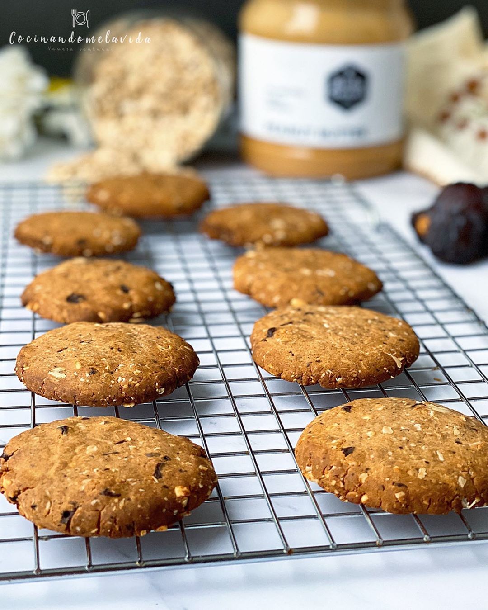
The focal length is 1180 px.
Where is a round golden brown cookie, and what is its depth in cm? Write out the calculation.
Pixel: (106, 364)
Edges: (15, 366), (198, 360)
Span in pixels = sqrt((198 - 15)^2 + (366 - 360)^2) = 183 px
Physical span ≈ 7.8 cm
Distance from the camera = focal length * physical span / span in pixels = 1180 * 7.8 / 183 = 50.3 cm
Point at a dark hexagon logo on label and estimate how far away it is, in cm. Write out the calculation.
Pixel: (347, 87)
Edges: (333, 102), (361, 70)
Span in pixels = sqrt((361 - 333)^2 + (102 - 70)^2) = 43 px
Physical span ≈ 2.6 cm
Distance from the camera = focal length * physical span / span in pixels = 1180 * 2.6 / 43 = 71.3 cm
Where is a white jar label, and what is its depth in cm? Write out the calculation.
Pixel: (320, 92)
Edges: (239, 85), (402, 99)
Span in pixels = sqrt((402 - 239)^2 + (99 - 85)^2) = 164 px
Physical span ≈ 10.1 cm
Distance from the camera = focal length * physical span / span in pixels = 1180 * 10.1 / 164 = 72.7 cm
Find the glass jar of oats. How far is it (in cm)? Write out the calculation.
Pixel: (154, 87)
Edges: (88, 178), (204, 21)
Span in pixels = sqrt((204 - 88)^2 + (178 - 21)^2) = 195 px
Physical span ≈ 12.5 cm
Distance from the camera = focal length * physical span / span in pixels = 1180 * 12.5 / 195 = 75.6 cm
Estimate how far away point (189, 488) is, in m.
0.450
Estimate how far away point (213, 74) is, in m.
0.740
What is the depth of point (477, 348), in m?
0.545
